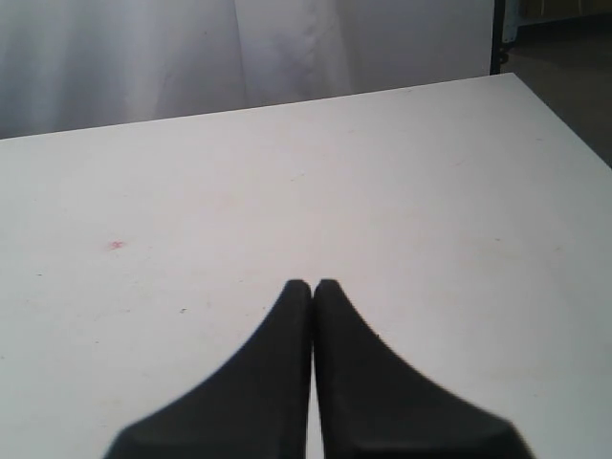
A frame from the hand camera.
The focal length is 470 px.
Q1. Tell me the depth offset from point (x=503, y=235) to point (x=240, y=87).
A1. roughly 17.1 in

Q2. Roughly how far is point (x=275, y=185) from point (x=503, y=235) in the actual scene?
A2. roughly 9.0 in

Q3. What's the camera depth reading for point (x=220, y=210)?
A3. roughly 18.8 in

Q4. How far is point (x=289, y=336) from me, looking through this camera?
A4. roughly 3.4 in

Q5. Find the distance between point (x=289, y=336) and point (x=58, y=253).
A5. roughly 16.9 in

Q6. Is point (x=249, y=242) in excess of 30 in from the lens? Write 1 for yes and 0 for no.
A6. 0

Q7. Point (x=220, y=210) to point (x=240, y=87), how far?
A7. roughly 16.4 in

